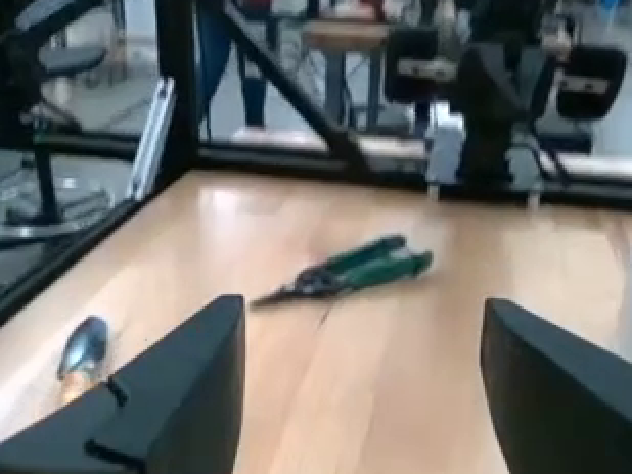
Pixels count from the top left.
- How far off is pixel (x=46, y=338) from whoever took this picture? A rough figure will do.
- approx. 19 inches
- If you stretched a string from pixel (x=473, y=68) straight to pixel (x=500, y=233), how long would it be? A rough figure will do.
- approx. 7 inches
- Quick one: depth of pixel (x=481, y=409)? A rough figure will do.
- approx. 16 inches
